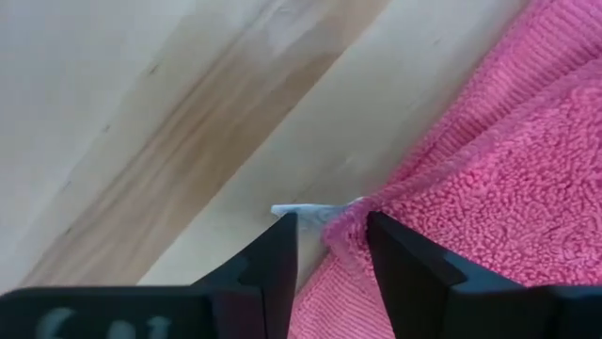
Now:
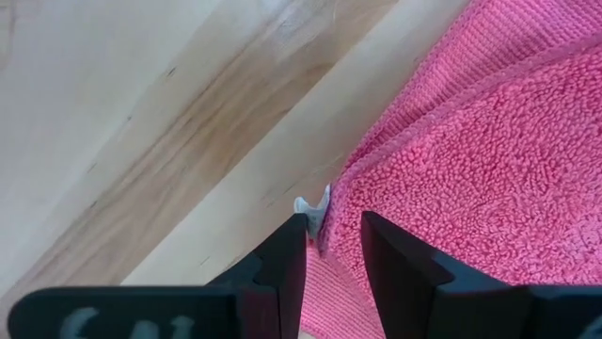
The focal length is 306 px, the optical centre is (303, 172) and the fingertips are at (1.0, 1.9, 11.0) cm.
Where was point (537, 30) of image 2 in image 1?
out of view
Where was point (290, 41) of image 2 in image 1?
[288, 30]
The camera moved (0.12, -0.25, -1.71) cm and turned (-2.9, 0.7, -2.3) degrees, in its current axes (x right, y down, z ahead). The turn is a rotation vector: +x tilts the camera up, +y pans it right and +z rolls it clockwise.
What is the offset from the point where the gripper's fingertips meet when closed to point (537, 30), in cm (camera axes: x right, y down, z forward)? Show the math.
Same point in image 1: out of view, so can't triangulate
Depth ≈ 10.0 cm
Right of the camera = (x - centre x) · depth / focal length = (537 - 303) · 10.0 / 306 = 7.6 cm
Down from the camera = (y - centre y) · depth / focal length = (30 - 172) · 10.0 / 306 = -4.6 cm
From the fingertips = (right, down, depth) - fingertips = (7.6, -4.6, 10.0) - (1.0, 1.9, 11.0) = (6.6, -6.5, -1.0) cm
Is that point where the fingertips would close? no
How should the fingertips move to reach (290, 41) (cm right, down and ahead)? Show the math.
Same point in image 1: (288, 30)
Lens distortion: small
Corrected for the turn = (288, 30) rotated by (2.9, -0.7, 2.3) degrees = (290, 10)
Disparity in y = 10 - 41 = -31 px
Pixels from centre = 10 - 172 = -162 px
Depth = (focal length · move down - pixels from centre · move ahead) / disparity = (306 · (-0.25) - (-162) · (-1.71)) / (-31) = (-76.5 - 277.02) / (-31) = -353.52 / (-31) = 11.4 cm
Right of the camera = (x - centre x) · depth / focal length = (290 - 303) · 11.4 / 306 = -0.5 cm
Down from the camera = (y - centre y) · depth / focal length = (41 - 172) · 11.4 / 306 = -4.9 cm
From the fingertips = (right, down, depth) - fingertips = (-0.5, -4.9, 11.4) - (1.0, 1.9, 11.0) = (-1.5, -6.8, 0.4) cm
Is that point where the fingertips would close? no
